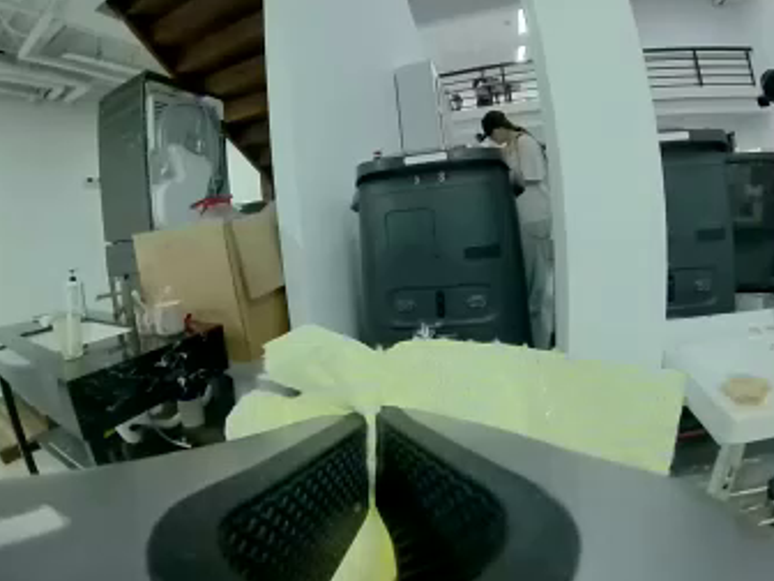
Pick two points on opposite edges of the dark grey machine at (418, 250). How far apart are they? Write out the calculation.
True size ≈ 52.6 cm
Endpoints: (361, 254), (519, 245)
Apparent size = √((519 − 361)² + (254 − 245)²) = 158 px
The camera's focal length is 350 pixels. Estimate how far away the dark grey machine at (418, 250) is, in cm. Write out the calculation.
Depth = focal length × true size ÷ apparent size = 350 × 52.6 ÷ 158 = 116.5 cm
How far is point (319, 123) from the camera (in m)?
1.303
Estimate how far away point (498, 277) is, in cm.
106.0
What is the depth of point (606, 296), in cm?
64.0
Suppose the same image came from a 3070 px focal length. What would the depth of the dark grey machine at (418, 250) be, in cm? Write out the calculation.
Depth = focal length × true size ÷ apparent size = 3070 × 52.6 ÷ 158 = 1022.0 cm
